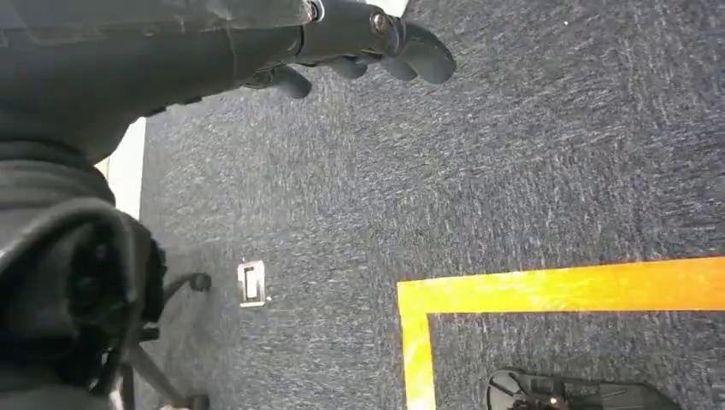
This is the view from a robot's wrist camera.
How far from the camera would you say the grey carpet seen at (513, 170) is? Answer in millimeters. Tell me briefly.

The grey carpet seen at (513, 170) lies at roughly 559 mm from the camera.

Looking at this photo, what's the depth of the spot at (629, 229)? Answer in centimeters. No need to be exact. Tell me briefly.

The depth of the spot at (629, 229) is 46 cm.

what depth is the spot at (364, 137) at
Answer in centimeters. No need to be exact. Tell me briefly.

In this image, the depth of the spot at (364, 137) is roughly 75 cm.

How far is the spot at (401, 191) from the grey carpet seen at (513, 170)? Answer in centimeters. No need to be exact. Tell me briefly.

The spot at (401, 191) and the grey carpet seen at (513, 170) are 21 cm apart.

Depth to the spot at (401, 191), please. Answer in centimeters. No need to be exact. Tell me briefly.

The distance from the camera to the spot at (401, 191) is 68 cm.

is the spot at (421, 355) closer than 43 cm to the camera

no

